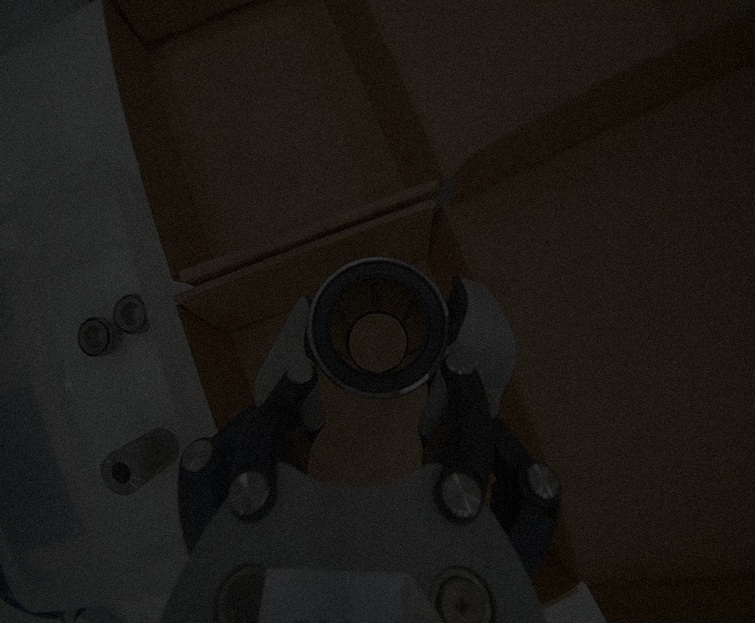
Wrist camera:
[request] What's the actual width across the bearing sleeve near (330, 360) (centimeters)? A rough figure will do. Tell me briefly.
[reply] Looks like 5 centimetres.
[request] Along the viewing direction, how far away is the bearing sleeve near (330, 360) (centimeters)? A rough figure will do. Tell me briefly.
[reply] 9 centimetres or so.
